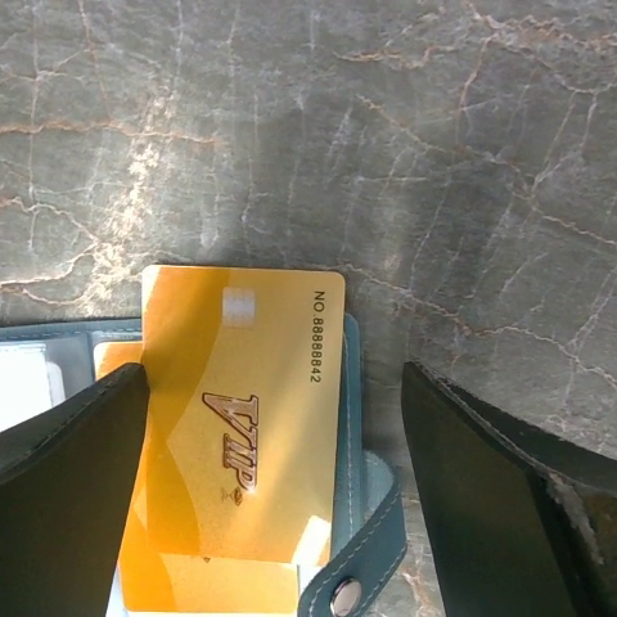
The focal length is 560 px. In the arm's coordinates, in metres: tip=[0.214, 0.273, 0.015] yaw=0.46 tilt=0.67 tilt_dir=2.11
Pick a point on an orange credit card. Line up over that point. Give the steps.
Orange credit card: pixel (242, 324)
Going straight down, the gripper lands at: (274, 374)
Offset right in the picture ≈ -0.008 m
Offset up in the picture ≈ 0.014 m
Picture right, in the arm's axes = (cos(yaw), sin(yaw)) = (cos(0.46), sin(0.46)) = (0.896, 0.444)
Picture up, in the arm's axes = (-sin(yaw), cos(yaw)) = (-0.444, 0.896)
Move = offset right · picture right + offset up · picture up = -0.008 · (0.896, 0.444) + 0.014 · (-0.444, 0.896) = (-0.013, 0.009) m
Target = tip + move = (0.214, 0.273) + (-0.013, 0.009) = (0.201, 0.282) m
Length of the move = √((-0.013)² + 0.009²) = 0.016 m
Lined up to begin with (within 0.02 m)? 0.016 < 0.02, so yes
